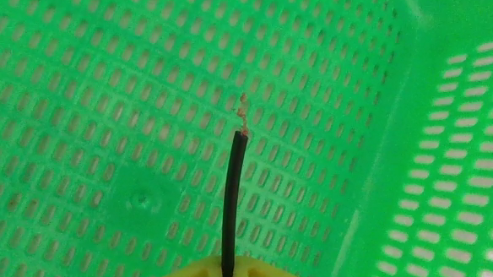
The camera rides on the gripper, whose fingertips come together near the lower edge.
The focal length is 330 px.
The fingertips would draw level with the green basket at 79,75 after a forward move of 5.9 centimeters.
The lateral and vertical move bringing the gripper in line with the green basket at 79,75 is 5.8 centimeters left and 4.2 centimeters up.
